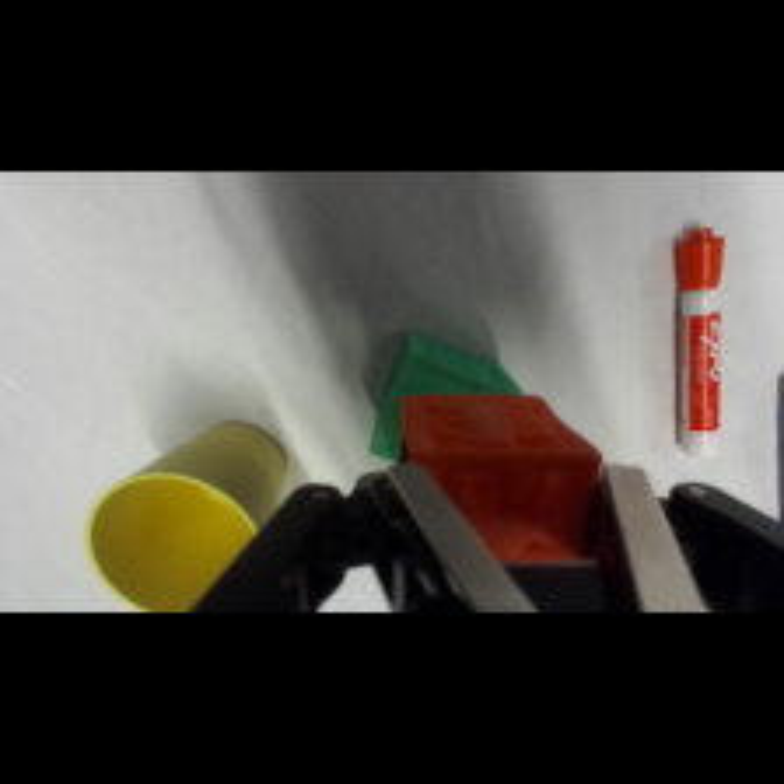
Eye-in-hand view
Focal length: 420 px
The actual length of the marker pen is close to 5 inches.
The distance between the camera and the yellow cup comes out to 9 inches.
